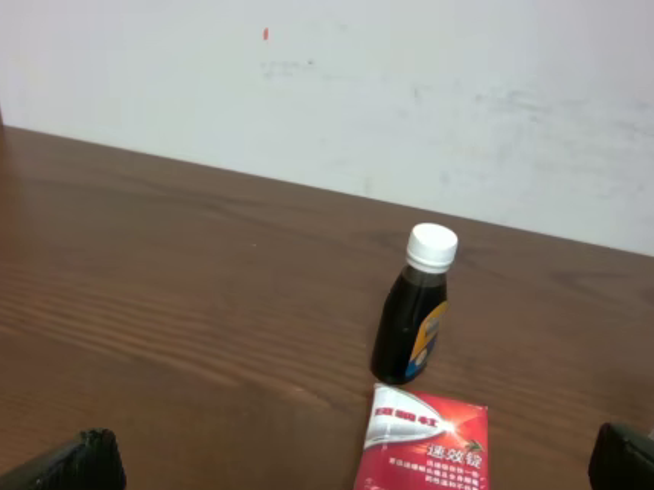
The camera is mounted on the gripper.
Turned upside down by a half turn, would the image show the red packet near [426, 467] in its right half? -> no
To push the red packet near [426, 467] away from the gripper, which side of it should your hand go on, left or right, as seen from the camera? -> left
If the gripper and the small dark bottle near [416, 306] were listed in the camera's left-to-right order, would the small dark bottle near [416, 306] come last? -> yes
Viewing this photo on a small screen that starts at the top and scrolls down, which of the red packet near [426, 467] or the small dark bottle near [416, 306] comes into view last? -> the red packet
